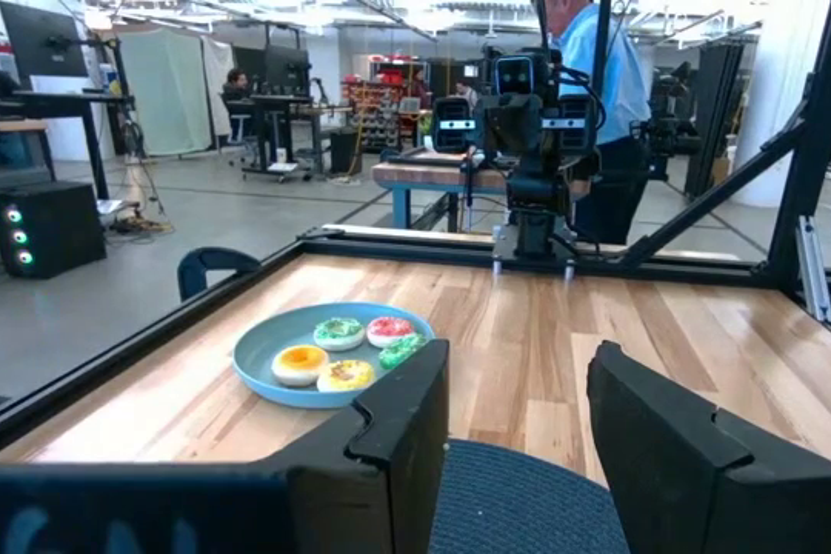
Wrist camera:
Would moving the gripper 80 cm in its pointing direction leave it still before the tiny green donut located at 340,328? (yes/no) No
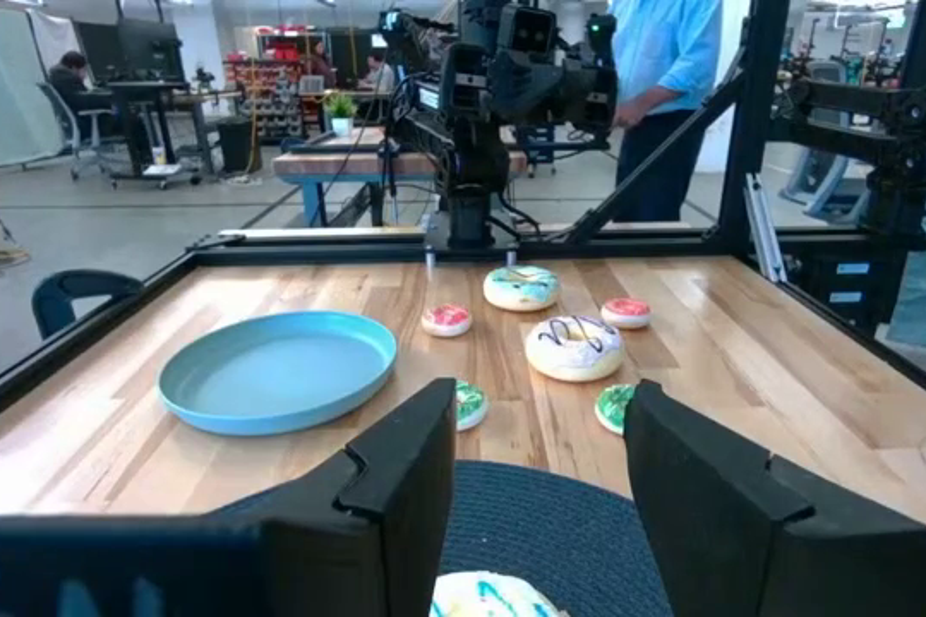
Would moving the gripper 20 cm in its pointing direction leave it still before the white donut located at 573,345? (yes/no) Yes
